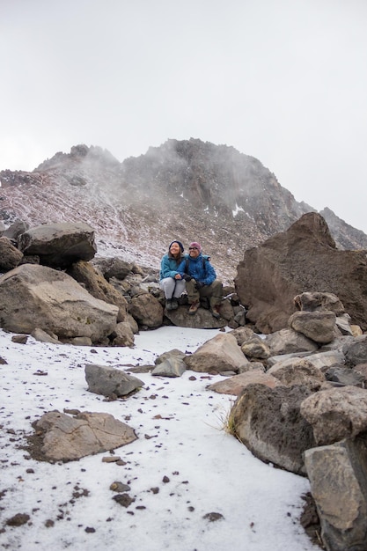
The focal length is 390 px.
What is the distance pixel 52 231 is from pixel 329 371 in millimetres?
5638

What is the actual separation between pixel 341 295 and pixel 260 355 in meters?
3.34

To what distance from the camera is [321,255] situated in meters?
9.05

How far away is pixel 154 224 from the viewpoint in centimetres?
3183

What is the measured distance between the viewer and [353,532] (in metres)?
1.89

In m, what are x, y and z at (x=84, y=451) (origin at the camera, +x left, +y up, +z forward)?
(0.72, -1.28, 2.84)

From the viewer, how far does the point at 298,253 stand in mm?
9273

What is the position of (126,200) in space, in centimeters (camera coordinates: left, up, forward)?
(518, 681, 3559)

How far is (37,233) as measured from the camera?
7625 millimetres

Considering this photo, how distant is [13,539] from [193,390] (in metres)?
2.56

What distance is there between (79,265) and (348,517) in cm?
719

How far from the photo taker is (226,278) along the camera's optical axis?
2244 cm

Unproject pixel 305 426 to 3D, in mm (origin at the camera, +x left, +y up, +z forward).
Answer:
(-842, -1039, 2707)

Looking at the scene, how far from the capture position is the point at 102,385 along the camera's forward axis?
402 cm

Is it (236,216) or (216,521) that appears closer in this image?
(216,521)

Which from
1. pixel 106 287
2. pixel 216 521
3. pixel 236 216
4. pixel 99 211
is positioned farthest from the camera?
pixel 236 216

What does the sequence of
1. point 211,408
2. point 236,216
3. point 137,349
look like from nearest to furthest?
point 211,408
point 137,349
point 236,216

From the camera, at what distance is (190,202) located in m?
39.2

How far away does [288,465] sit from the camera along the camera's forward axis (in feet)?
8.71

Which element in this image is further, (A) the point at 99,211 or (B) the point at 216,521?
(A) the point at 99,211

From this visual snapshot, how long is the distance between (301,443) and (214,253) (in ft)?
89.2

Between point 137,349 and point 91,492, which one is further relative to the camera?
point 137,349

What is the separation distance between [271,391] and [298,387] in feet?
0.89
